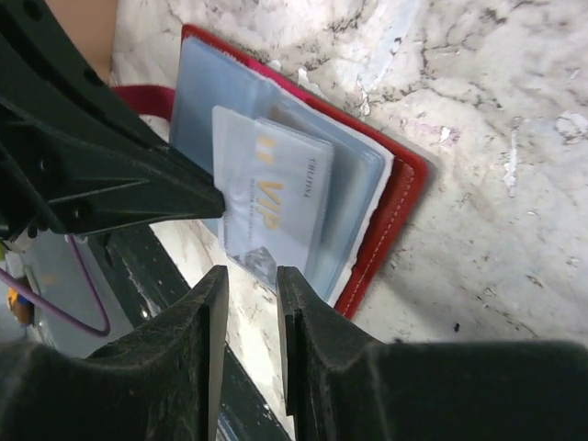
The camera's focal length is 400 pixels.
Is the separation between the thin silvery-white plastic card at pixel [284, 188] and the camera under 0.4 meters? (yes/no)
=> yes
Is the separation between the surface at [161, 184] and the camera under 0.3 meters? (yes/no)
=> yes
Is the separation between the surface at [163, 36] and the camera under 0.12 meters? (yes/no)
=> no
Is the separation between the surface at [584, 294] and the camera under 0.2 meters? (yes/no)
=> yes
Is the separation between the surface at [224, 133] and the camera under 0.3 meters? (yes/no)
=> yes
